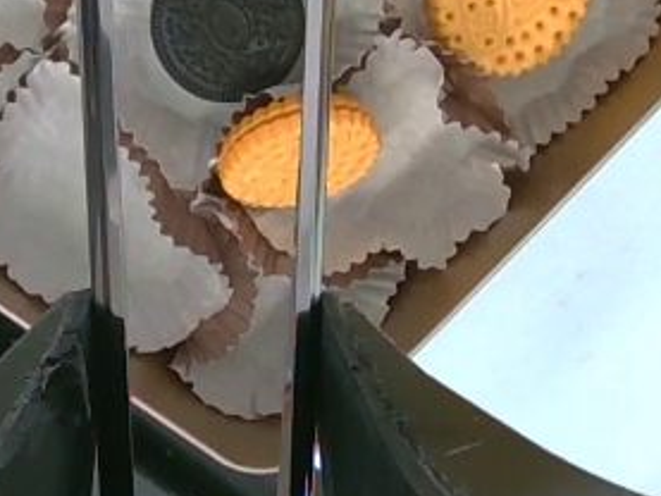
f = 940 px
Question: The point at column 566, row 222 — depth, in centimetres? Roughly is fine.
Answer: I'd estimate 32 centimetres.

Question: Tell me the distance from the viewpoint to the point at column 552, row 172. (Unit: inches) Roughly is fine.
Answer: Looks like 11 inches.

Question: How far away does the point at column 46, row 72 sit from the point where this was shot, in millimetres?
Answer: That's 255 millimetres.

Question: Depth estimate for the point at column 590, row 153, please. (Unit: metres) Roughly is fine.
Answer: The depth is 0.26 metres.

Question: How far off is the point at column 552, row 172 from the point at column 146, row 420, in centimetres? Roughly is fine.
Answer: Somewhere around 16 centimetres.

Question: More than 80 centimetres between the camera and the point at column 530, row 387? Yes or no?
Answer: No.

